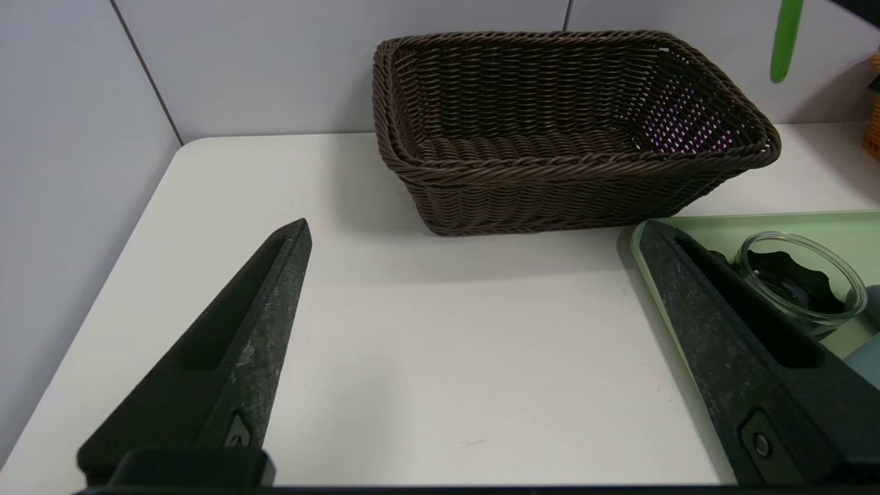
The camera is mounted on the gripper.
Question: How long is the dark basket from one end to the other, in m?
Answer: around 0.299 m

Question: How far off is the dark basket from whoever took this picture, in m?
Answer: It's about 0.477 m away.

